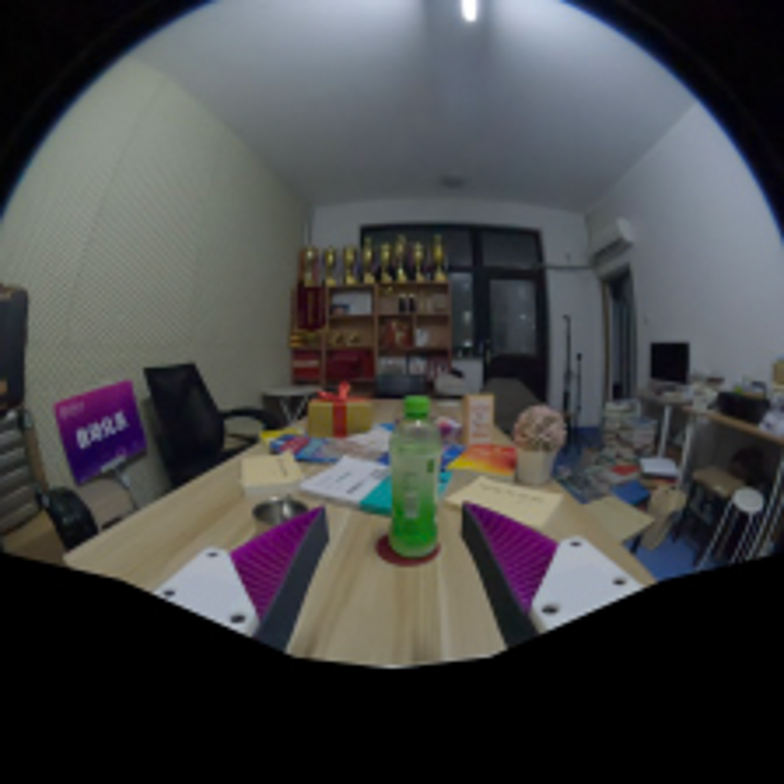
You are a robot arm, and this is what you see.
Operator: Is the green bottle's width bigger than 20mm?
Robot: Yes
Operator: which of the small metal bowl and the green bottle does the camera see from farther away
Robot: small metal bowl
